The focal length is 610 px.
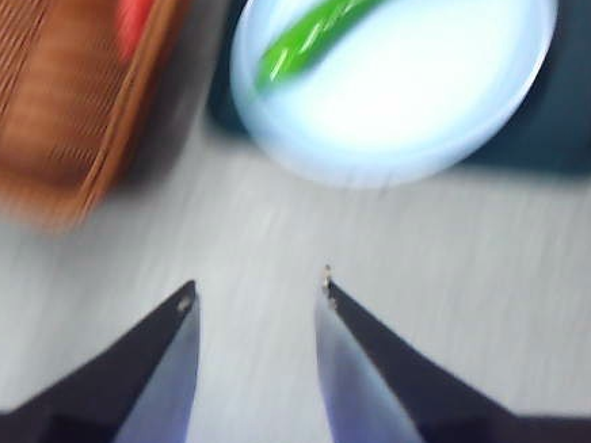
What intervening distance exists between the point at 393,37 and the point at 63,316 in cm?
31.1

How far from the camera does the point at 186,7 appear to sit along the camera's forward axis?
460mm

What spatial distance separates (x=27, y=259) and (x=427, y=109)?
1.063 ft

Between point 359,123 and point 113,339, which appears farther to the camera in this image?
point 113,339

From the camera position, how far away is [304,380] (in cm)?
38.6

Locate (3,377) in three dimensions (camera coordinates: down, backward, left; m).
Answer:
(0.118, -0.462, 0.221)

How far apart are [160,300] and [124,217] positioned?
0.234 ft

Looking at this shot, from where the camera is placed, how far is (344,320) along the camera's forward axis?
0.361ft

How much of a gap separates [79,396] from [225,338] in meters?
0.33

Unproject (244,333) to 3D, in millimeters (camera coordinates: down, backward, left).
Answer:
(73, -404, 33)

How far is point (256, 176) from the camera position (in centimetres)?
42.3

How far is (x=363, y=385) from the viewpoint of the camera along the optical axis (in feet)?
0.32

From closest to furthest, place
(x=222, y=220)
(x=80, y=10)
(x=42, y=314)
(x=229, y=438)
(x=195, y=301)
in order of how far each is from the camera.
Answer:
(x=195, y=301), (x=229, y=438), (x=222, y=220), (x=42, y=314), (x=80, y=10)

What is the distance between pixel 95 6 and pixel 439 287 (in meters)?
0.35

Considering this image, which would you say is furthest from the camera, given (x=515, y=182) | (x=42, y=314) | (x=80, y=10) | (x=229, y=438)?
(x=80, y=10)

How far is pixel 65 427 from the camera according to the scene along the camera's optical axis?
0.200 ft

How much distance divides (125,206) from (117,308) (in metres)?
0.07

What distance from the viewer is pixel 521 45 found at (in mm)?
361

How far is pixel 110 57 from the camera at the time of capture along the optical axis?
475 millimetres

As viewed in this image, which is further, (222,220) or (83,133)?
(83,133)

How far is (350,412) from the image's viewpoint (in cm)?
10.6

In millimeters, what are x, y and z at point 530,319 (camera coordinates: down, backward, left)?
(53, -351, -129)
